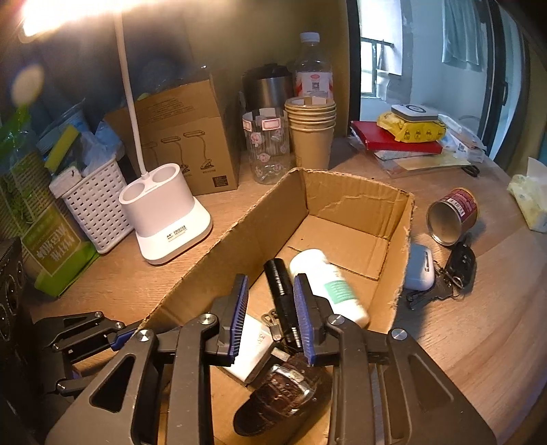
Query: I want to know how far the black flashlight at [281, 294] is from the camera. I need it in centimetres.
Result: approximately 16.7 cm
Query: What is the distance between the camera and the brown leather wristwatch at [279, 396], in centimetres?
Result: approximately 7.6 cm
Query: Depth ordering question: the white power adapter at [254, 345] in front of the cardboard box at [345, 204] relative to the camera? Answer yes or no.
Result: yes
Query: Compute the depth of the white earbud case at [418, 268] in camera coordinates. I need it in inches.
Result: approximately 6.4 in
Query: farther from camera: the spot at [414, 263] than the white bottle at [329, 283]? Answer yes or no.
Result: yes
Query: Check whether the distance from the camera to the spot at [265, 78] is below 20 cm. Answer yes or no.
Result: no
